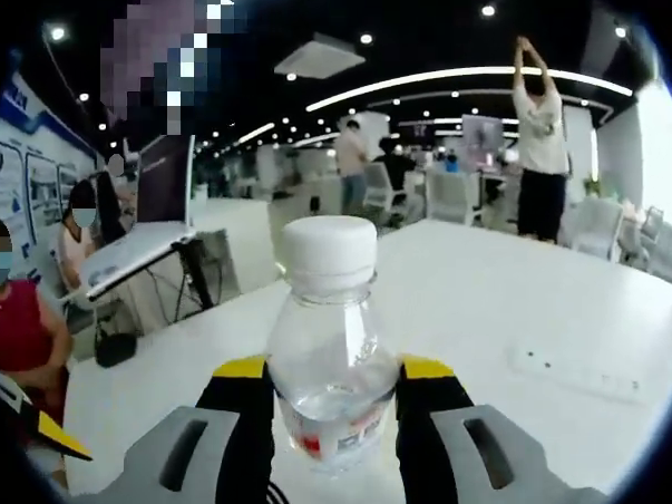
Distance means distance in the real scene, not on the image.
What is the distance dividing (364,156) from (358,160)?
103 millimetres

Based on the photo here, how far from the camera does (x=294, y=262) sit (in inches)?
2.94

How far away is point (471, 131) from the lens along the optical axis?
7.378 feet

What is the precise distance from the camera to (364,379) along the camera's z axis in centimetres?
7.7

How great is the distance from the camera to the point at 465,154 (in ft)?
7.919

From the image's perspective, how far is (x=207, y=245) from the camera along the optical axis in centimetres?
170.1

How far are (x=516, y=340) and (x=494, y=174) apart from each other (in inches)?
113.14

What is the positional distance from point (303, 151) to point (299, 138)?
0.907 feet

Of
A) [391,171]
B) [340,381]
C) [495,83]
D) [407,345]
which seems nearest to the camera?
[340,381]

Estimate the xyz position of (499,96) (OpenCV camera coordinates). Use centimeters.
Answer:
(325.8, -308.6, 307.3)

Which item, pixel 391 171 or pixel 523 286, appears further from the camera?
pixel 391 171

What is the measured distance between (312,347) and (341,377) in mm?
15

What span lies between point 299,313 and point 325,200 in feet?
14.115

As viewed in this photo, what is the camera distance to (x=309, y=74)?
2.631 meters

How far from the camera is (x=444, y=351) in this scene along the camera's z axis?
0.865ft

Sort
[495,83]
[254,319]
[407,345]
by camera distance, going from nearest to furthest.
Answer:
[407,345], [254,319], [495,83]

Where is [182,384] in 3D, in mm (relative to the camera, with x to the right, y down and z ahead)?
(-200, 172, 225)

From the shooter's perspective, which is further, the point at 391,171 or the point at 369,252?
the point at 391,171

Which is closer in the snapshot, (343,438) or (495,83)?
(343,438)

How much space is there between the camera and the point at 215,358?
27.7 centimetres

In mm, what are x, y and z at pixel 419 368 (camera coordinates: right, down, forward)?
(35, 49, 86)

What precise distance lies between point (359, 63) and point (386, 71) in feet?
2.433

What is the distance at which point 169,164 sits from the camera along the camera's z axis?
397 millimetres
